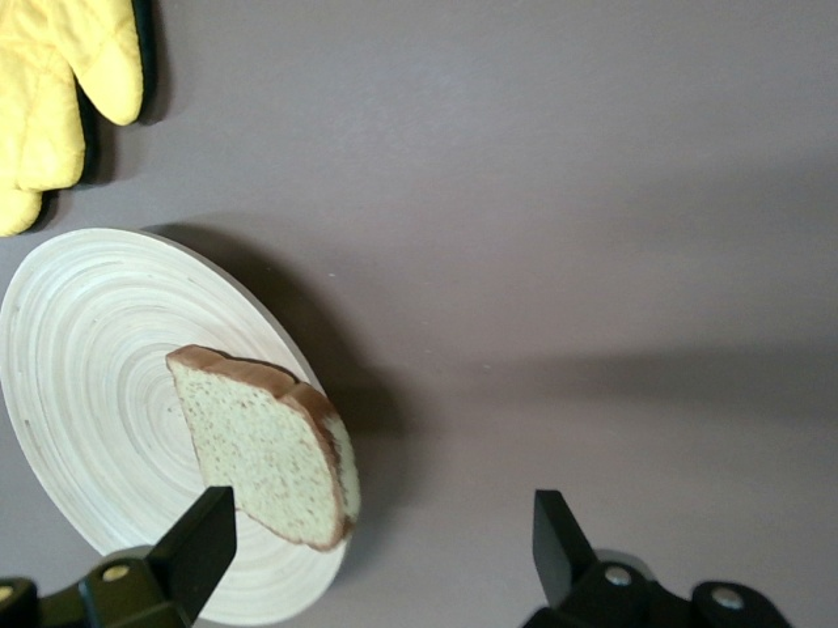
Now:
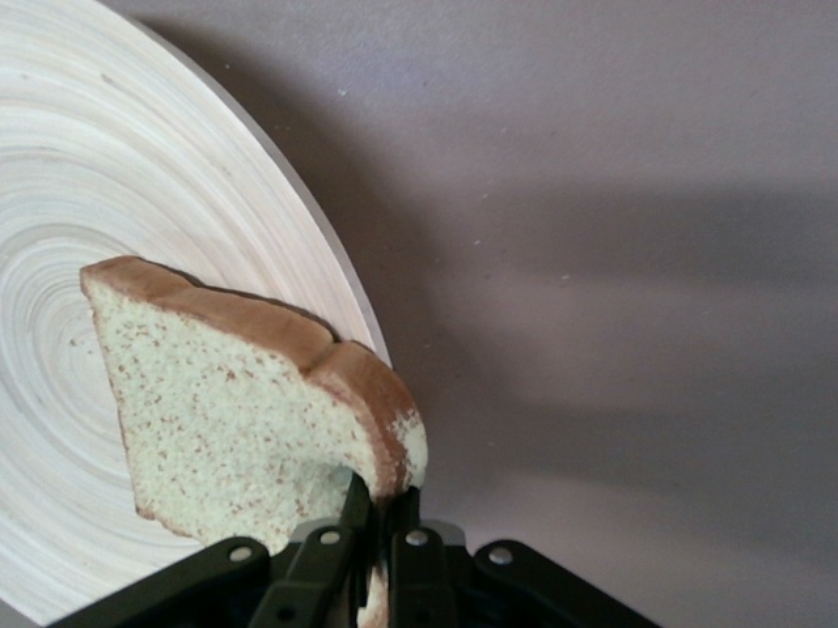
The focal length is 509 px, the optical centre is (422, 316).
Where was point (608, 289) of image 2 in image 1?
[513, 372]
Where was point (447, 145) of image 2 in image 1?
[395, 297]
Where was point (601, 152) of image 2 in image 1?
[484, 289]
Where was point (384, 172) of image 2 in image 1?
[363, 317]
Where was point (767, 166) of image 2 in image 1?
[586, 283]
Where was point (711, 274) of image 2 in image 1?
[575, 354]
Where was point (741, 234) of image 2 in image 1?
[585, 327]
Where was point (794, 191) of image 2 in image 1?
[608, 296]
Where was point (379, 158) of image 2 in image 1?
[359, 310]
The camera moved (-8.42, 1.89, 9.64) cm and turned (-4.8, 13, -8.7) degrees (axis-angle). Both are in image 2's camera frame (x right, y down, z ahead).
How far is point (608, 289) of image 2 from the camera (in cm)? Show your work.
Match in image 1: (513, 372)
Lens distortion: small
Corrected for the turn = (513, 372) rotated by (4.8, -13, 8.7) degrees = (391, 333)
Disparity in x = 391 − 608 = -217 px
Pixels from centre = 391 − 422 = -31 px
Depth = (focal length × move right − pixels from centre × move ahead) / disparity = (509 × (-8.42) − (-31) × 9.64) / (-217) = (-4285.78 − (-298.84)) / (-217) = -3986.94 / (-217) = 18.4 cm
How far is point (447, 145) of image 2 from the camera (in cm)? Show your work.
Match in image 1: (395, 297)
Lens distortion: small
Corrected for the turn = (395, 297) rotated by (4.8, -13, 8.7) degrees = (282, 239)
Disparity in x = 282 − 447 = -165 px
Pixels from centre = 282 − 422 = -140 px
Depth = (focal length × move right − pixels from centre × move ahead) / disparity = (509 × (-8.42) − (-140) × 9.64) / (-165) = (-4285.78 − (-1349.6)) / (-165) = -2936.18 / (-165) = 17.8 cm
